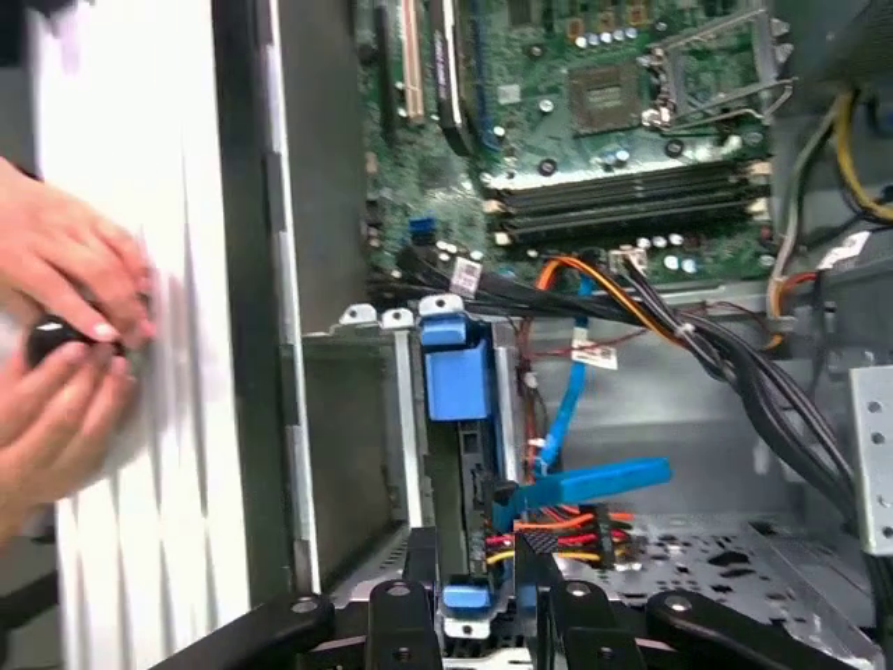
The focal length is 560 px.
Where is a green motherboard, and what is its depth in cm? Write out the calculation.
Location: (537, 129)
Endpoints: (366, 141), (769, 141)
Apparent size = 769 - 366 = 403 px
Real size ≈ 24.7 cm
Depth = focal length * real size / apparent size = 560 * 24.7 / 403 = 34.3 cm
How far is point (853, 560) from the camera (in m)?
0.26
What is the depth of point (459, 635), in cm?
20.7
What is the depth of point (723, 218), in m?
0.32
